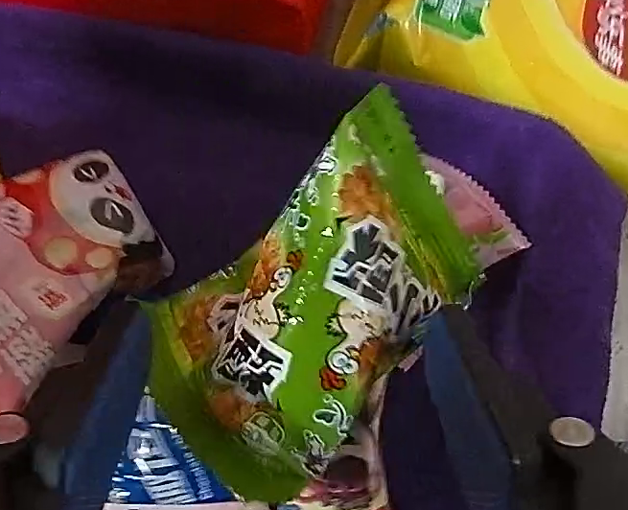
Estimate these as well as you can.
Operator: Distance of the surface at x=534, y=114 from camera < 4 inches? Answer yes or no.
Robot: No.
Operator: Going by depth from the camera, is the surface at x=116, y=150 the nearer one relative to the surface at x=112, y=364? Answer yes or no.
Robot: No.
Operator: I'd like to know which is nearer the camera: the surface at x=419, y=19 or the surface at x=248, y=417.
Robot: The surface at x=248, y=417.
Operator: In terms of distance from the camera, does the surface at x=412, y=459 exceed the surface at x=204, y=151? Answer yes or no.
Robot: No.
